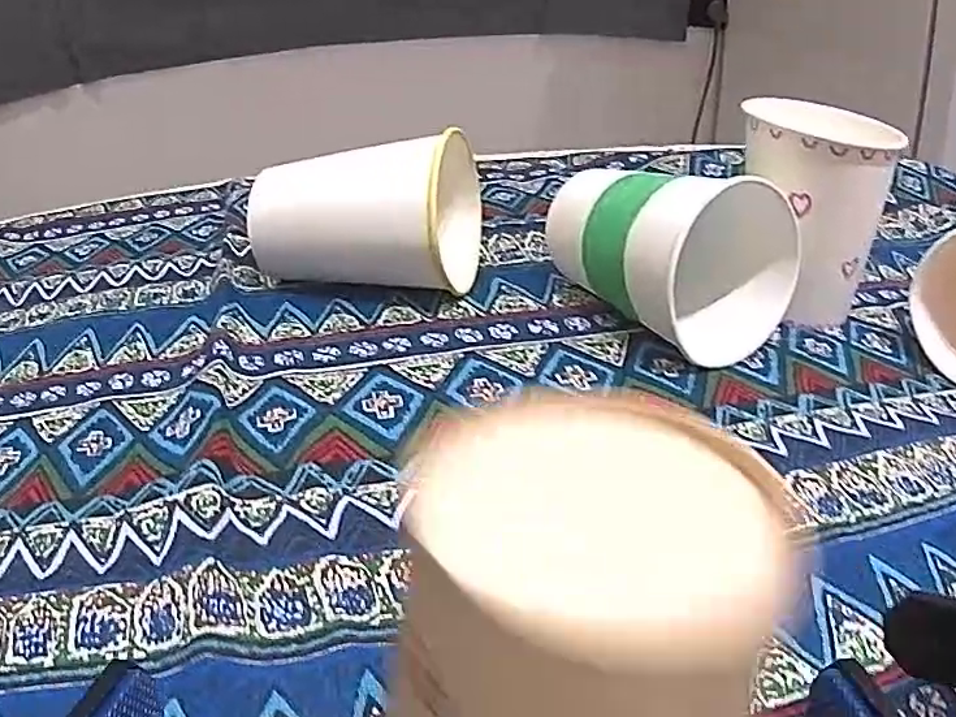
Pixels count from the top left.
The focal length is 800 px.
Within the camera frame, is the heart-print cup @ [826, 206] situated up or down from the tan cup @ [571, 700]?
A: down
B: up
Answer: B
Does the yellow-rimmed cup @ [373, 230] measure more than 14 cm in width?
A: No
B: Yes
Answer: A
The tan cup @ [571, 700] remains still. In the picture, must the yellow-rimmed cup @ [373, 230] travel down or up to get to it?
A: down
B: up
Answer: A
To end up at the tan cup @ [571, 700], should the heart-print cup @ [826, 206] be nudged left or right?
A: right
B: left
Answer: B
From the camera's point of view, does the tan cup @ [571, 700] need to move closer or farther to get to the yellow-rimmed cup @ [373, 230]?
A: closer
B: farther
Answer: B
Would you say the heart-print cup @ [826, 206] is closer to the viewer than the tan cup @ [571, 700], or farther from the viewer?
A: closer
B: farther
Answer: B
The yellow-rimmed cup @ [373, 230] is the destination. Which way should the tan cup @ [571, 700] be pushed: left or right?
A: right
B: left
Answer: B
